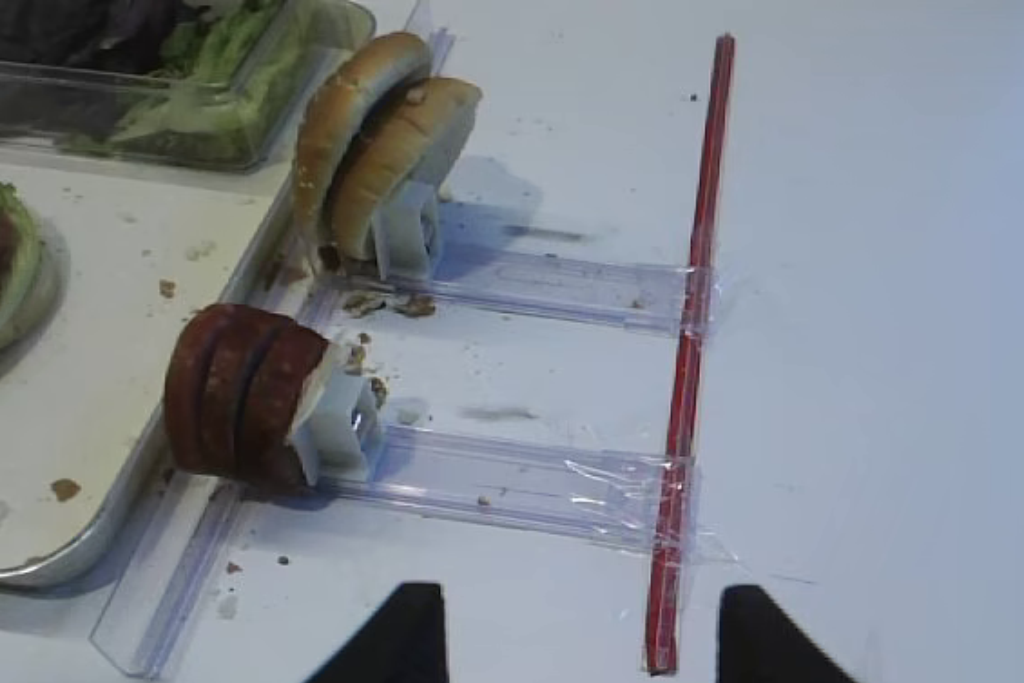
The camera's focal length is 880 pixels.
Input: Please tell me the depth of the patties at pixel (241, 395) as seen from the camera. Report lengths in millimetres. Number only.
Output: 293
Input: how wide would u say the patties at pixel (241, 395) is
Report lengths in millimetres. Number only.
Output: 47
